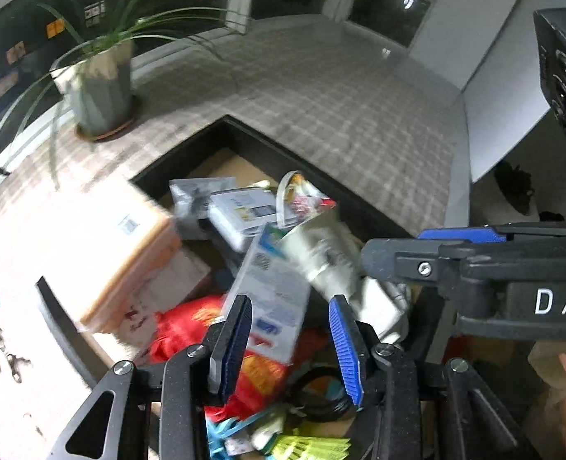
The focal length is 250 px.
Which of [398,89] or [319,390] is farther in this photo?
[398,89]

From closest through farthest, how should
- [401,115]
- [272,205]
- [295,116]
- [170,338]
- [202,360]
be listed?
[202,360], [170,338], [272,205], [295,116], [401,115]

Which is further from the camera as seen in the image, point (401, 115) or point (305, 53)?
point (305, 53)

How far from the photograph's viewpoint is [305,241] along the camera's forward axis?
8.13 inches

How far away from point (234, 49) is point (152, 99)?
296 millimetres

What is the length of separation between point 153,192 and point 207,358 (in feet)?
0.787

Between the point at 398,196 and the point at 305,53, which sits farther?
the point at 305,53

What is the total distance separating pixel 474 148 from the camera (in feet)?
1.643

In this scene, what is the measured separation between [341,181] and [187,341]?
0.282 meters

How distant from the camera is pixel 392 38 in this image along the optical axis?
872 millimetres

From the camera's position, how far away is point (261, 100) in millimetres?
412

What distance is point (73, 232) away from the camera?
15.4 cm

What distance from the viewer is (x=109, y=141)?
1.012 ft

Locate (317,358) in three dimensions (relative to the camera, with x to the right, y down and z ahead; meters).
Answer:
(0.031, 0.120, 0.214)

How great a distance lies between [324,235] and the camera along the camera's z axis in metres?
0.219

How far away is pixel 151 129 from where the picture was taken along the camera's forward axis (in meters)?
0.332

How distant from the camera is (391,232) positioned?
26.0cm

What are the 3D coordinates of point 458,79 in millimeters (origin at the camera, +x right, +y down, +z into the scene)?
(795, -700, 806)

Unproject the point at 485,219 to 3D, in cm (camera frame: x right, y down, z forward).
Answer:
(66.6, -3.8, 64.0)

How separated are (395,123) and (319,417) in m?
0.531

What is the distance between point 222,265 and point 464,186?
0.488m

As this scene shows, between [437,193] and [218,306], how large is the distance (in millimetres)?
397

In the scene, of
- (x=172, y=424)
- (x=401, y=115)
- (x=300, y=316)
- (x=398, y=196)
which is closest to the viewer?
(x=172, y=424)
